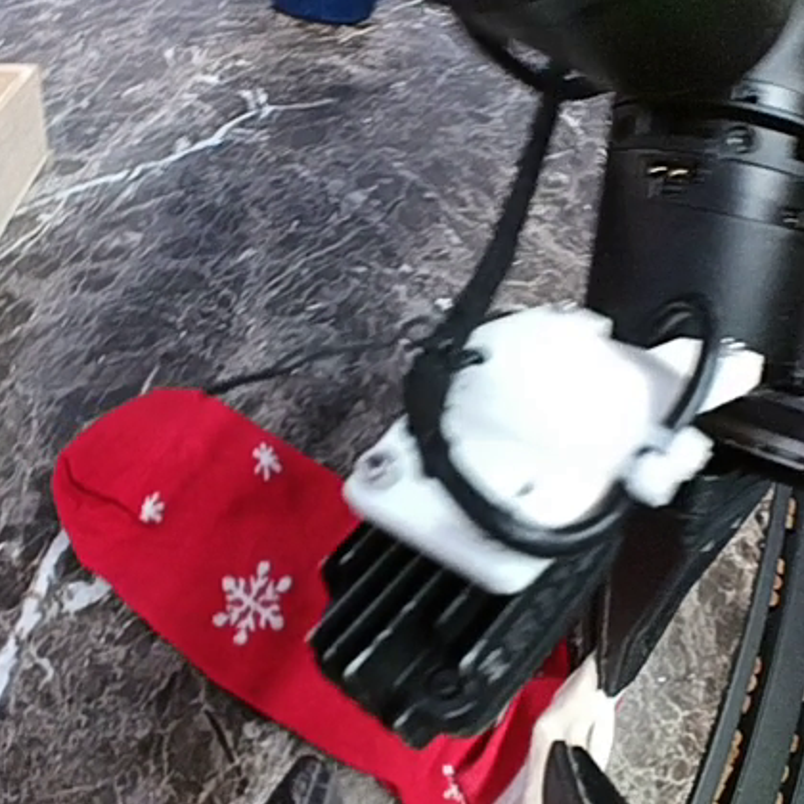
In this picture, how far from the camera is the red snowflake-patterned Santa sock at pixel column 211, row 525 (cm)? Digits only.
19.6
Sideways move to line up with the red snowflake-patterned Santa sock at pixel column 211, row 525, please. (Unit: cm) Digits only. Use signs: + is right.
-7.0
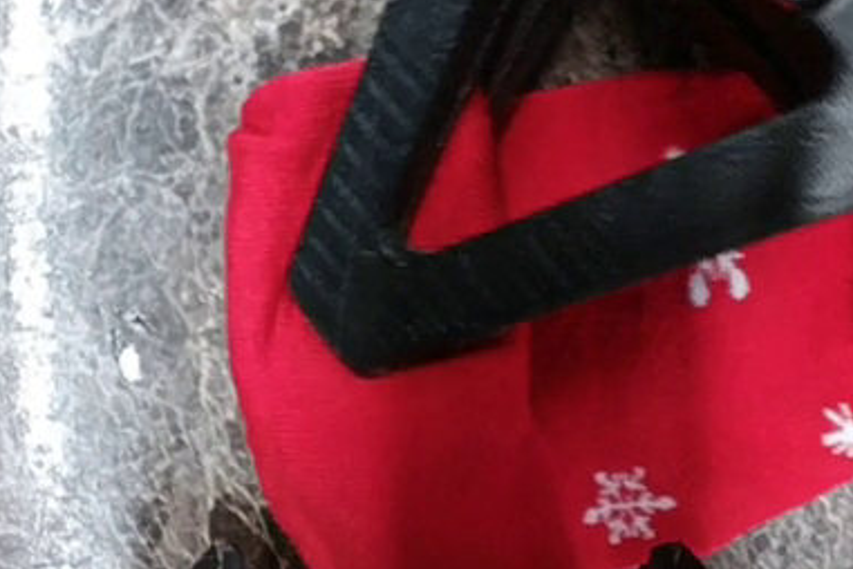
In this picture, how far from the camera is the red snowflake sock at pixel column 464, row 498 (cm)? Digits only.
9.4
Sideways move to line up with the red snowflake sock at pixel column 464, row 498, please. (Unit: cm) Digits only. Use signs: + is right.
0.2
